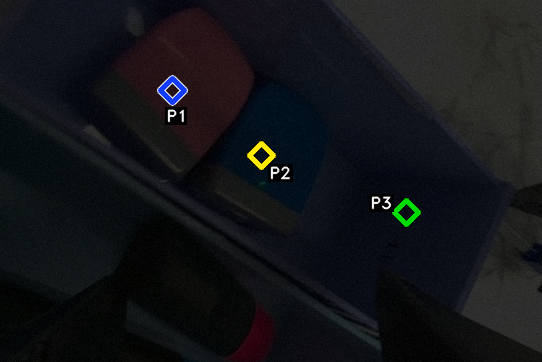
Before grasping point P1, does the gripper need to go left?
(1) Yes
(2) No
1
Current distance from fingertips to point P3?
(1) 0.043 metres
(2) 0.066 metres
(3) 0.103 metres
3
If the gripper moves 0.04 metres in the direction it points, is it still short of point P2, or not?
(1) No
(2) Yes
2
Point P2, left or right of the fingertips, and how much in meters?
0.004 metres to the right
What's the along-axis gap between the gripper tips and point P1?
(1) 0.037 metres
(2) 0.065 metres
2
